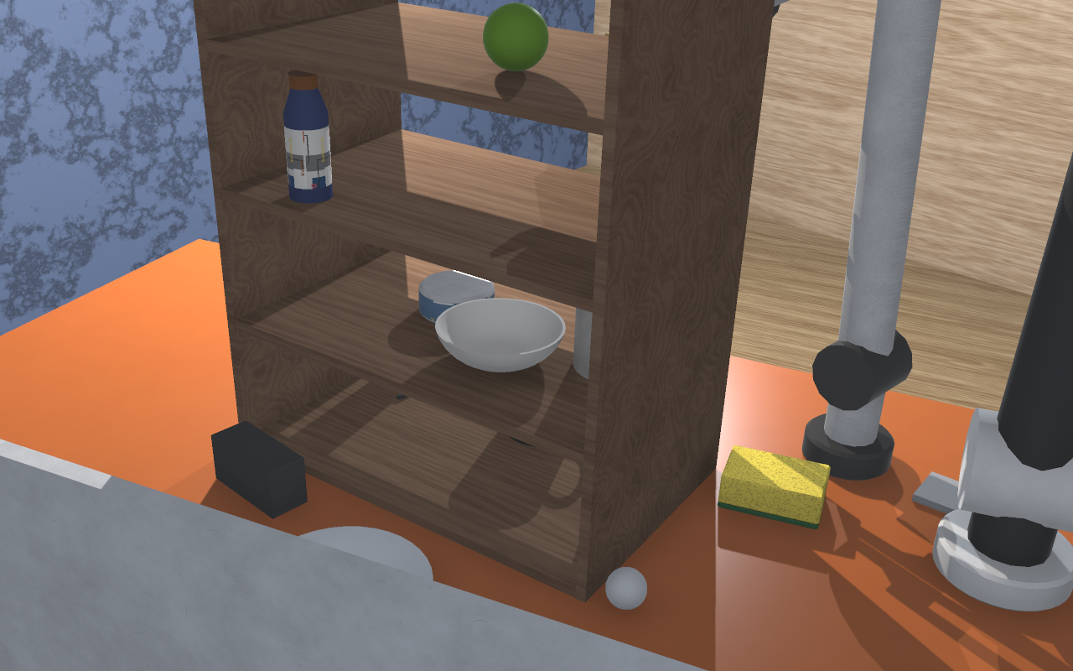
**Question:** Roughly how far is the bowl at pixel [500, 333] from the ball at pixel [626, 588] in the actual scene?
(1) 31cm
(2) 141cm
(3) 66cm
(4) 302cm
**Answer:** (1) 31cm

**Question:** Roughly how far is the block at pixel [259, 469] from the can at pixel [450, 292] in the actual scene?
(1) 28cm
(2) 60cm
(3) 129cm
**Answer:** (1) 28cm

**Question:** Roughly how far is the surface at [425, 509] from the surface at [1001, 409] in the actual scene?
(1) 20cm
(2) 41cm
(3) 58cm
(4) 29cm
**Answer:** (3) 58cm

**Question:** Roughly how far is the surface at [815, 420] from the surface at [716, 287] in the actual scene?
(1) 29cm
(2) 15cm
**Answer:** (1) 29cm

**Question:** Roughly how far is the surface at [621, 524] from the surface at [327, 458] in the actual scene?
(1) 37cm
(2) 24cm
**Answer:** (1) 37cm

